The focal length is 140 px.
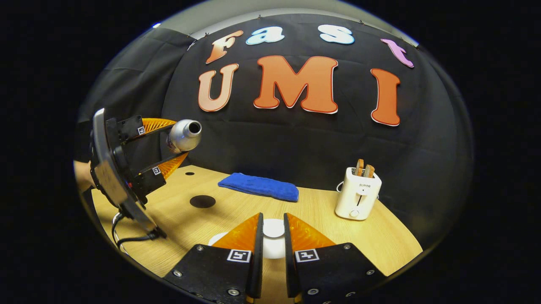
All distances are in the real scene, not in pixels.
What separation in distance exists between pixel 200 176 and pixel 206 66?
829 millimetres

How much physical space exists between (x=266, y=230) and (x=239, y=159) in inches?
25.73

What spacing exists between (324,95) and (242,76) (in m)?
0.434

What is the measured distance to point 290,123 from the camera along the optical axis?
0.589m

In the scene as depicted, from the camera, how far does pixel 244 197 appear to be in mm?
529

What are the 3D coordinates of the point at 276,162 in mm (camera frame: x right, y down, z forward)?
(22, 37, 670)

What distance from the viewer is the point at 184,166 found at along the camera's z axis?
2.831ft

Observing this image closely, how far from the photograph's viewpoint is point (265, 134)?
0.646 metres

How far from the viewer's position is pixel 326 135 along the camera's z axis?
21.53 inches

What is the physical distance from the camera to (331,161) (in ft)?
1.879

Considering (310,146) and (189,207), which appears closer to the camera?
(189,207)

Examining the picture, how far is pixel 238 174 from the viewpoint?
2.427 feet

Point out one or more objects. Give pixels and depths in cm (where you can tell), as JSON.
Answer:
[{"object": "white teacup lid", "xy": [274, 230], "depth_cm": 11.3}, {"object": "cable", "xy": [127, 238]}, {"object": "bottle", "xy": [182, 135]}, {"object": "wooden table", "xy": [380, 240]}, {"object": "folded blue cloth", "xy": [258, 186], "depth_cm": 59.9}, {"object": "dark round coaster", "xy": [202, 201], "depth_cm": 44.4}]

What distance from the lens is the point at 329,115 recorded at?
1.685 feet

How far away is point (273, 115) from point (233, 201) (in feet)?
1.511

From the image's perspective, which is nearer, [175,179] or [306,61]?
[306,61]

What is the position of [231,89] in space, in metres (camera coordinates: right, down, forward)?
(-0.220, -0.408, 0.631)

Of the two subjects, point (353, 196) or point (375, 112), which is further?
point (375, 112)
